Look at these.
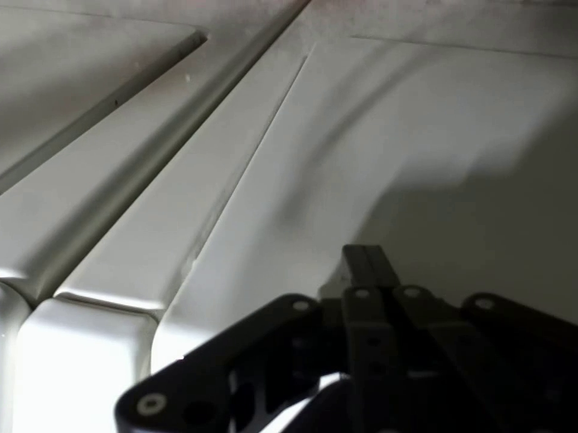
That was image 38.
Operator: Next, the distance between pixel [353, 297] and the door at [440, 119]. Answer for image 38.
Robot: Roughly 27.2 cm in a straight line.
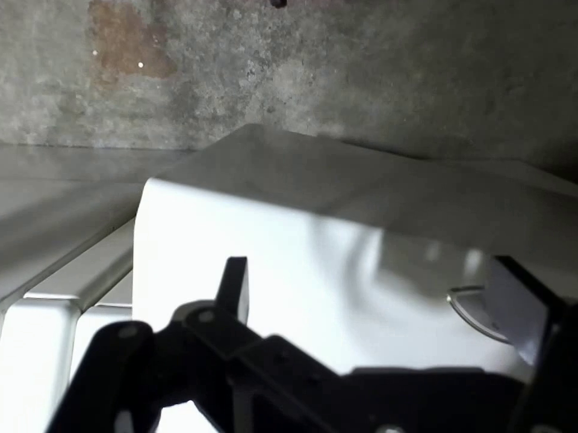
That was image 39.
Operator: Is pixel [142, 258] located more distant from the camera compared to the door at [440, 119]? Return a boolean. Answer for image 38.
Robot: false
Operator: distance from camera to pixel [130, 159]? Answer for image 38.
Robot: About 27.6 cm from the camera.
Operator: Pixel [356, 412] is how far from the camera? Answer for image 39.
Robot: That's 7.4 cm.
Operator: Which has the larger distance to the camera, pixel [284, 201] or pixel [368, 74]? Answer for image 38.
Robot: Pixel [368, 74] is the farther one.
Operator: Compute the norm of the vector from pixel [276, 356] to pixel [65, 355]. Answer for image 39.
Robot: 34.6 cm or so.
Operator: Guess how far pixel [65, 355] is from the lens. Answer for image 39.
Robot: Looks like 37.0 cm.
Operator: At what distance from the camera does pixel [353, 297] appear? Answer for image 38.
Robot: Its depth is about 12.7 cm.
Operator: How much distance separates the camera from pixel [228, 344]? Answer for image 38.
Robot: Its depth is about 10.2 cm.
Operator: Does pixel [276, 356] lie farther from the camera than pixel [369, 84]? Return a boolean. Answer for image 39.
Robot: false
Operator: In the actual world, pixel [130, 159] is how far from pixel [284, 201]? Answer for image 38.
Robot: They're about 10.2 cm apart.
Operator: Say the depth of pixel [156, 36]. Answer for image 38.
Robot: Maybe 48.2 cm.
